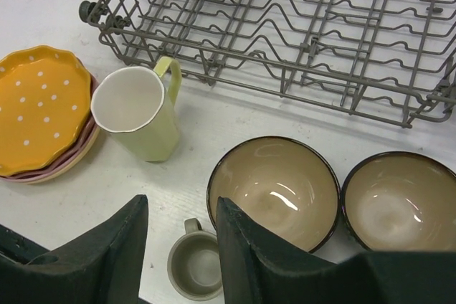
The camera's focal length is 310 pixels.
For the yellow mug to be kept by the crop, which half of the frame should be trimmed off, left or right?
Answer: Right
If the image were rotated by four quarter turns, would the yellow mug sit on the left or right?
Answer: Left
